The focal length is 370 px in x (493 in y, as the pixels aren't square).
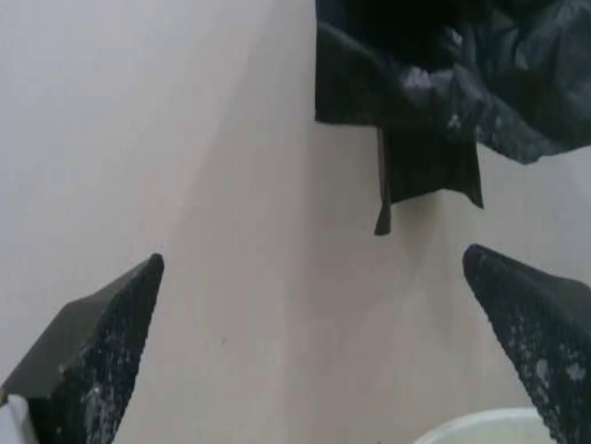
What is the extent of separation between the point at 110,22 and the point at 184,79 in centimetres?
8.0

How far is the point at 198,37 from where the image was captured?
360mm

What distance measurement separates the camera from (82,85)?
0.354 metres

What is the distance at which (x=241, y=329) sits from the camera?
411 millimetres

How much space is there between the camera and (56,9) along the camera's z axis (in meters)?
0.344

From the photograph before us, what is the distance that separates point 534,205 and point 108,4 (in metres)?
0.540

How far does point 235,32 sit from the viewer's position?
0.367 metres

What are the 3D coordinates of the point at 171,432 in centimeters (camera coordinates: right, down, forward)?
(-14.1, 17.9, 41.5)

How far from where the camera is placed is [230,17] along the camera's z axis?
36.4cm

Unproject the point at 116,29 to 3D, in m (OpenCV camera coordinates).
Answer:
(-0.172, -0.138, 0.351)

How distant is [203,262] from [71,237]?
0.438 feet

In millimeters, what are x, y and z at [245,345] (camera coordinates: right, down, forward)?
(-56, 104, 415)

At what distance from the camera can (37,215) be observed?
36.3 cm

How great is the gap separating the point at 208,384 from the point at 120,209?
17.3 cm

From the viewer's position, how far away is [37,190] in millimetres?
361

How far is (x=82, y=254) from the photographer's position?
370mm

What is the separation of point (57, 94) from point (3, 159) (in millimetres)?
74

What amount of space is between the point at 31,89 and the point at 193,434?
31.8 centimetres
